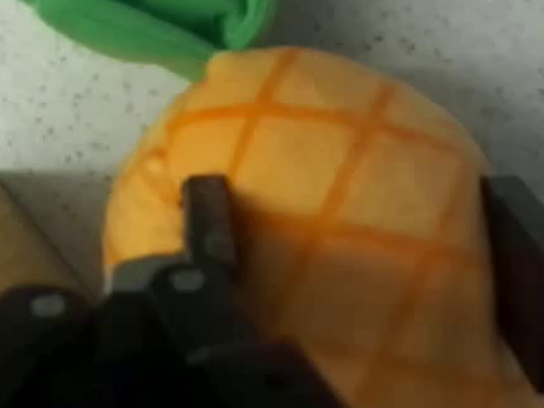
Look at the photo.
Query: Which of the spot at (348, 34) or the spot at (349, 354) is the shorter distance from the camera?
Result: spot at (349, 354)
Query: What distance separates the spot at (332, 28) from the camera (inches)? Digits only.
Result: 8.4
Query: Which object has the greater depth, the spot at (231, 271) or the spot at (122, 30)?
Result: spot at (122, 30)
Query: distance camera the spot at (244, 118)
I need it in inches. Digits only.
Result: 6.5
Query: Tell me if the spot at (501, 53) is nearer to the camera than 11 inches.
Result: Yes
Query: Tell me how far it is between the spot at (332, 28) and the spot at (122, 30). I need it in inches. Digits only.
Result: 2.0
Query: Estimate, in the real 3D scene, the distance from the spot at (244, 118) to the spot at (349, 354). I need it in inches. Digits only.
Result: 1.8
